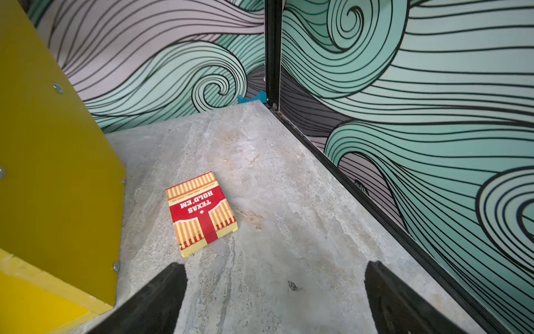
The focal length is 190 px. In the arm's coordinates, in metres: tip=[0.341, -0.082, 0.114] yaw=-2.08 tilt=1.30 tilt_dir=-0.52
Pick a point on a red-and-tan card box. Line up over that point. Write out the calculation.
Red-and-tan card box: at (203, 216)
Going straight down, the gripper lands at: (271, 323)
Offset right in the image ~ -0.082 m
Offset up in the image ~ 0.091 m
Image right, in the arm's axes = (cos(yaw), sin(yaw)) = (cos(-2.08), sin(-2.08)) = (-0.487, -0.873)
Image up, in the arm's axes = (-sin(yaw), cos(yaw)) = (0.873, -0.487)
Move = offset right * image right + offset up * image up = -0.082 * (-0.487, -0.873) + 0.091 * (0.873, -0.487) = (0.119, 0.027) m
New position = tip + move = (0.341, -0.082) + (0.119, 0.027) = (0.460, -0.055) m
Length of the move = sqrt(0.119**2 + 0.027**2) = 0.122 m
Lined up to begin with (within 0.02 m)? 0.122 >= 0.02, so no
